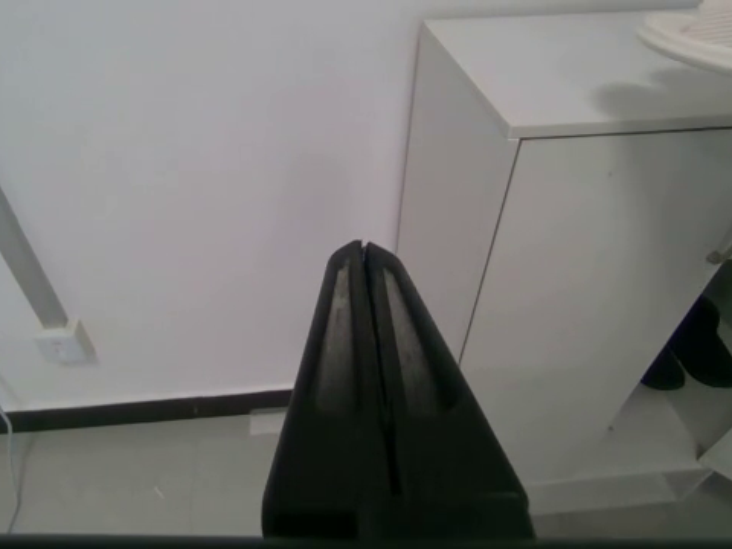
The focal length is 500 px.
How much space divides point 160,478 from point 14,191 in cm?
58.9

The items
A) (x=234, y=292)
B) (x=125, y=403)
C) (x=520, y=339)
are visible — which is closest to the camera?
(x=520, y=339)

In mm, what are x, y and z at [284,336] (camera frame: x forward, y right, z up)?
(902, -150, -113)

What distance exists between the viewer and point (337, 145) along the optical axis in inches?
26.30

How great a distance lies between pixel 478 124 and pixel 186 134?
37.8 cm

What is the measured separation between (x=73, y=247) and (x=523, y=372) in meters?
0.639

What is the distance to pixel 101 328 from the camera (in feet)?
2.689

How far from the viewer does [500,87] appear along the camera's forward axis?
418 mm

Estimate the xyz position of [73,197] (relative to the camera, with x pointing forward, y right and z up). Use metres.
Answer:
(0.655, -0.401, 0.106)

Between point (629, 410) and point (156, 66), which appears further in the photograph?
point (629, 410)

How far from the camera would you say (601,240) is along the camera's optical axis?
0.456 metres

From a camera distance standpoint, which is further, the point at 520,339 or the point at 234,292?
the point at 234,292

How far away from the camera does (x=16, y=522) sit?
846 mm

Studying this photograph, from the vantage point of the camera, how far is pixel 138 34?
1.774ft

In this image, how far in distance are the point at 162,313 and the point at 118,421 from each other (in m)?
0.328

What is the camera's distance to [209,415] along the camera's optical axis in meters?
1.009

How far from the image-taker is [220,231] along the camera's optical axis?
728 millimetres

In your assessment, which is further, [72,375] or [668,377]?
[72,375]

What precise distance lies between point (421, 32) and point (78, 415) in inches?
36.46

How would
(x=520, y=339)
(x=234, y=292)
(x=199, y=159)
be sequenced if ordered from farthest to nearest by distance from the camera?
(x=234, y=292), (x=199, y=159), (x=520, y=339)

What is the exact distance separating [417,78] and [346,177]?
0.165 m

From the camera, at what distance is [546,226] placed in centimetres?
42.8

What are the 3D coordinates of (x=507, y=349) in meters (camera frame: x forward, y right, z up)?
(0.540, 0.147, -0.080)
